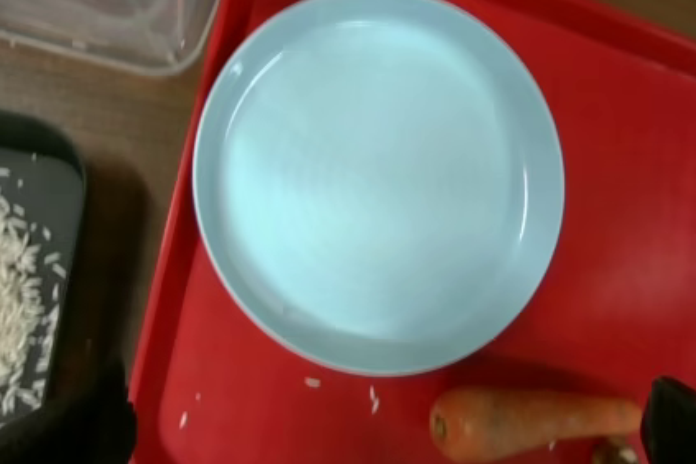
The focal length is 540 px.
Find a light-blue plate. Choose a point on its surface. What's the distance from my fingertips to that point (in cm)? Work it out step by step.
Where the fingertips would meet: at (382, 405), depth ≈ 9.5 cm
Light-blue plate: at (375, 173), depth ≈ 27.3 cm
Ahead = object depth - fingertip depth = 27.3 - 9.5 = 17.8 cm
Right of the fingertips ≈ -0.5 cm
Down from the fingertips ≈ -5.5 cm
Straight-line distance = √(ahead² + right² + down²) = √(17.8² + (-0.5)² + (-5.5)²) = 18.6 cm
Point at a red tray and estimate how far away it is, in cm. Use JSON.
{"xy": [685, 214], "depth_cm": 33.2}
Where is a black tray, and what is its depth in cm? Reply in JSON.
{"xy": [64, 180], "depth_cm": 23.2}
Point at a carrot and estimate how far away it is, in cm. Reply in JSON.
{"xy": [530, 423], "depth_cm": 25.9}
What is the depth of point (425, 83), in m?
0.28
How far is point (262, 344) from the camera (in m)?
0.25
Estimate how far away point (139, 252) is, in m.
0.24
